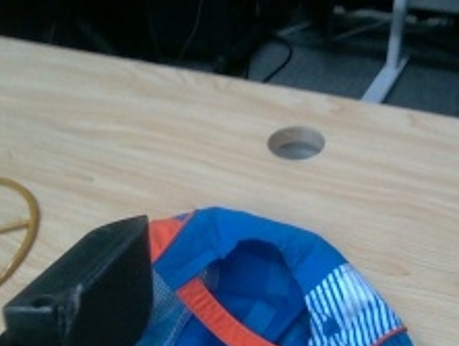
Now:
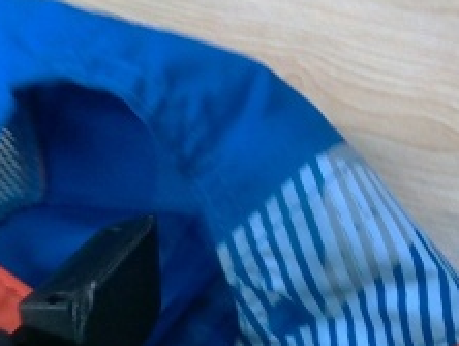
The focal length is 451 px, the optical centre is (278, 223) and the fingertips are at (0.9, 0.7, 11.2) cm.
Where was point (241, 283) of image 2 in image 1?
[312, 311]
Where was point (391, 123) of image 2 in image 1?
[373, 263]
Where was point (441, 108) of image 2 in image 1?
[395, 257]
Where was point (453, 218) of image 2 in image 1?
[399, 303]
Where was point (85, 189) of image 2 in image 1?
[235, 284]
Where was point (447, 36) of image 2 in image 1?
[398, 226]
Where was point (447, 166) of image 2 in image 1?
[397, 282]
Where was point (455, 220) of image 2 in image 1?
[400, 304]
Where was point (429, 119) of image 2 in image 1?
[389, 262]
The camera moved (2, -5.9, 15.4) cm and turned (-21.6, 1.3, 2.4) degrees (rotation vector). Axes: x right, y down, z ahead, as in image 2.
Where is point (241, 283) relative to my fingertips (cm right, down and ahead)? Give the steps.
In image 1: (312, 311)
Lens distortion: small
With the camera's turn undone = (312, 311) rotated by (21.6, -1.3, -2.4) degrees = (302, 138)
Parallax in y = 138 − 283 = -145 px
Pixels from centre = 138 − 223 = -85 px
Depth = (focal length × move down − pixels from centre × move ahead) ÷ parallax = (451 × (-5.9) − (-85) × 15.4) ÷ (-145) = (-2660.9 − (-1309)) ÷ (-145) = -1351.9 ÷ (-145) = 9.3 cm
Right of the camera = (x − centre x) × depth ÷ focal length = (241 − 278) × 9.3 ÷ 451 = -0.8 cm
Down from the camera = (y − centre y) × depth ÷ focal length = (283 − 223) × 9.3 ÷ 451 = 1.2 cm
From the fingertips = (right, down, depth) − fingertips = (-0.8, 1.2, 9.3) − (0.9, 0.7, 11.2) = (-1.7, 0.5, -1.9) cm
Between the fingers? yes
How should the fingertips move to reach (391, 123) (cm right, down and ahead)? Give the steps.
In image 1: (373, 263)
Lens distortion: small
With the camera's turn undone = (373, 263) rotated by (21.6, -1.3, -2.4) degrees = (364, 85)
Parallax in y = 85 − 123 = -38 px
Pixels from centre = 85 − 223 = -138 px
Depth = (focal length × move down − pixels from centre × move ahead) ÷ parallax = (451 × (-5.9) − (-138) × 15.4) ÷ (-38) = (-2660.9 − (-2125.2)) ÷ (-38) = -535.7 ÷ (-38) = 14.1 cm
Right of the camera = (x − centre x) × depth ÷ focal length = (391 − 278) × 14.1 ÷ 451 = 3.5 cm
Down from the camera = (y − centre y) × depth ÷ focal length = (123 − 223) × 14.1 ÷ 451 = -3.1 cm
From the fingertips = (right, down, depth) − fingertips = (3.5, -3.1, 14.1) − (0.9, 0.7, 11.2) = (2.6, -3.8, 2.9) cm
Between the fingers? no
